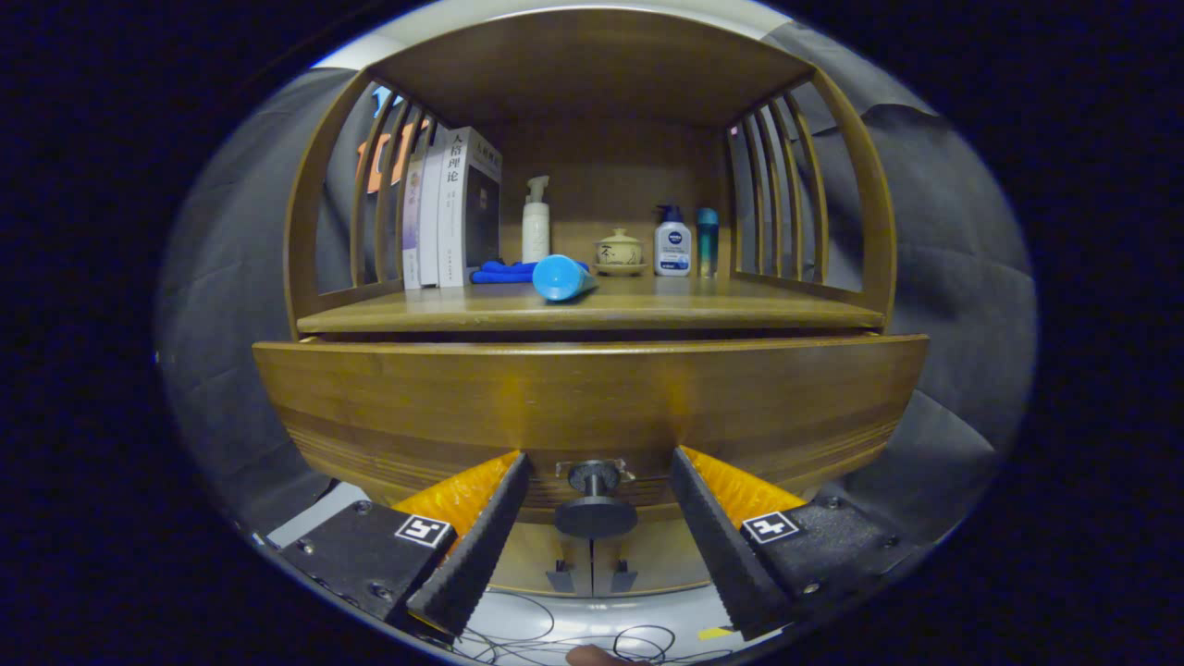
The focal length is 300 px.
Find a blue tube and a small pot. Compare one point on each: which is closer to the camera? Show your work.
Blue tube: at (561, 278), depth ~ 17.0 cm
Small pot: at (618, 248), depth ~ 42.7 cm
Depths: 17.0 < 42.7
Answer: blue tube
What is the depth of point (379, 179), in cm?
26.2
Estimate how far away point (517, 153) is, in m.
0.423
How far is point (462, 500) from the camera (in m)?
0.086
